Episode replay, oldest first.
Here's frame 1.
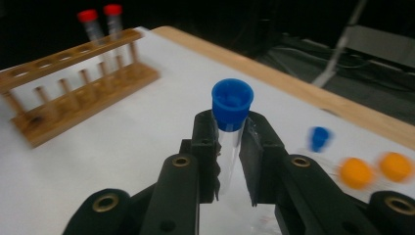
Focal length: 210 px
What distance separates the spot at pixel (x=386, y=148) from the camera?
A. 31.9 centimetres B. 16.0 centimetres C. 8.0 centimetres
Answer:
A. 31.9 centimetres
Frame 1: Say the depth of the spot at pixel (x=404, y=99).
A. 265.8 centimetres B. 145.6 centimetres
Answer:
B. 145.6 centimetres
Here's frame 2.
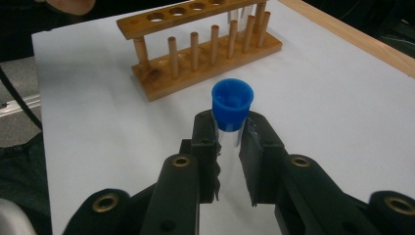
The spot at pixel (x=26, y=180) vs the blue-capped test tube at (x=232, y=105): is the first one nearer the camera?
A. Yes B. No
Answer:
B. No
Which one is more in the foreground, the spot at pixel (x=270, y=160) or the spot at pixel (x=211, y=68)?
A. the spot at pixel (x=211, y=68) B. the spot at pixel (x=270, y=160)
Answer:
B. the spot at pixel (x=270, y=160)
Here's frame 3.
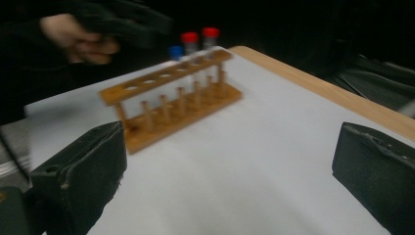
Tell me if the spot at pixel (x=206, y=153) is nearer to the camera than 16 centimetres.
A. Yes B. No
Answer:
B. No
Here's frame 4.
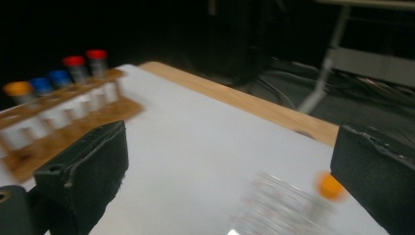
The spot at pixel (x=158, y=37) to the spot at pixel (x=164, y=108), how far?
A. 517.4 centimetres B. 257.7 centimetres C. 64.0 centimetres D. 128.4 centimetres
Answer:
D. 128.4 centimetres
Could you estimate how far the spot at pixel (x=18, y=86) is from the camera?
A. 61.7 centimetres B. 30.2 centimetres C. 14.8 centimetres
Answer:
B. 30.2 centimetres
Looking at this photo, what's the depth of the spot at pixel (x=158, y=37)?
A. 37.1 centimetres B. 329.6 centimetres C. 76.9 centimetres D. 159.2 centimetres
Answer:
D. 159.2 centimetres
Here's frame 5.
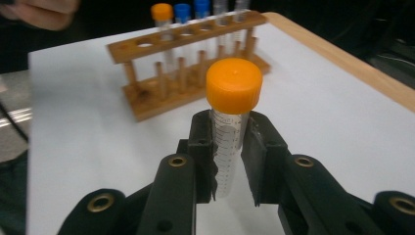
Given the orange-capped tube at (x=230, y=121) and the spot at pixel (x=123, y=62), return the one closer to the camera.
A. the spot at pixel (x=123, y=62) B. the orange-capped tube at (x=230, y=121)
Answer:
B. the orange-capped tube at (x=230, y=121)
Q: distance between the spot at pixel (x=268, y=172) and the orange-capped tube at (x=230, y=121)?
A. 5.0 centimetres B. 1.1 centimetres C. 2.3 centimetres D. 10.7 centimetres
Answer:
C. 2.3 centimetres
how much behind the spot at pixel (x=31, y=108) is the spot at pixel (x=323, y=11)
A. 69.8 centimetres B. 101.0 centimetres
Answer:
B. 101.0 centimetres
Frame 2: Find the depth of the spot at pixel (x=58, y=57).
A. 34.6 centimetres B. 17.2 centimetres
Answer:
A. 34.6 centimetres
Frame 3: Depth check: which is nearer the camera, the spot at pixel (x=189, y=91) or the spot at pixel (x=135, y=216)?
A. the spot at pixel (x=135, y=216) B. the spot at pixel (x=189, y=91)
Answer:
A. the spot at pixel (x=135, y=216)
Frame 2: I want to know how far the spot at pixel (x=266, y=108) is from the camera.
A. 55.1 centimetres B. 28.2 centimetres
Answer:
B. 28.2 centimetres
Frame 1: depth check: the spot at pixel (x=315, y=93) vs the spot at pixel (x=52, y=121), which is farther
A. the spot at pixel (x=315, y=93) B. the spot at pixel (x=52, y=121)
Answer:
A. the spot at pixel (x=315, y=93)
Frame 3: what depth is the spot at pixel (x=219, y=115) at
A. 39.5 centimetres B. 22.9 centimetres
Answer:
A. 39.5 centimetres
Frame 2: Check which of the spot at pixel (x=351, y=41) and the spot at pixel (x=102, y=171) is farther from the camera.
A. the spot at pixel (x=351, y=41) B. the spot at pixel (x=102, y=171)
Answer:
A. the spot at pixel (x=351, y=41)
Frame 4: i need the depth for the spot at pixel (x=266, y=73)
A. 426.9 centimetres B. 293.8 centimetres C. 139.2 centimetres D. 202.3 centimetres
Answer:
D. 202.3 centimetres
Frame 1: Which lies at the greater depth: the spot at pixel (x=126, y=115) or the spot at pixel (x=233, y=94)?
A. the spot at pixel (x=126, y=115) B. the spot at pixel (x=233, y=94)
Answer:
A. the spot at pixel (x=126, y=115)
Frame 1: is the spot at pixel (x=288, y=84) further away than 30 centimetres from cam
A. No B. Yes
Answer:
B. Yes
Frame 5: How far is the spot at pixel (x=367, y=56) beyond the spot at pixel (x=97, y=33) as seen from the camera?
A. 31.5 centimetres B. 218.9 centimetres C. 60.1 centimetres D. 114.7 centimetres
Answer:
A. 31.5 centimetres
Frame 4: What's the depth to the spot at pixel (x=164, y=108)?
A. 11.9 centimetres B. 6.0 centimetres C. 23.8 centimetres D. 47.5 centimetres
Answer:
D. 47.5 centimetres
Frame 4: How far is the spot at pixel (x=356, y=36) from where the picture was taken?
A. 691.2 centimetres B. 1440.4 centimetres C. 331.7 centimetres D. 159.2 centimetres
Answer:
D. 159.2 centimetres
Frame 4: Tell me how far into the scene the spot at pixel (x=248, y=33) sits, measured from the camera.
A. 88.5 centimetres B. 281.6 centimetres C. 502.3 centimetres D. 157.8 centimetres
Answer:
D. 157.8 centimetres
